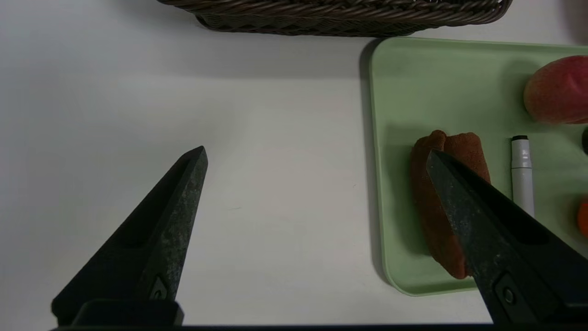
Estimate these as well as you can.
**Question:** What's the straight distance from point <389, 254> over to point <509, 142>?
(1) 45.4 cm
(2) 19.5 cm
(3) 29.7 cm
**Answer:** 2

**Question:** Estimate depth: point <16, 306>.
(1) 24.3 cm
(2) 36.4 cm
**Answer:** 1

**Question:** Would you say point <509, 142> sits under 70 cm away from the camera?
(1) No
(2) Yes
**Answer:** 2

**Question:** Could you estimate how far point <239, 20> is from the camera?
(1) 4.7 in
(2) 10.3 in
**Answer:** 2

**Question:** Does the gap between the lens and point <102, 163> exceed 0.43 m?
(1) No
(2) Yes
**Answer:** 1

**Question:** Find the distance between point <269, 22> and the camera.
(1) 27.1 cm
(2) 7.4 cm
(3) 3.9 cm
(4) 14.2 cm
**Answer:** 1

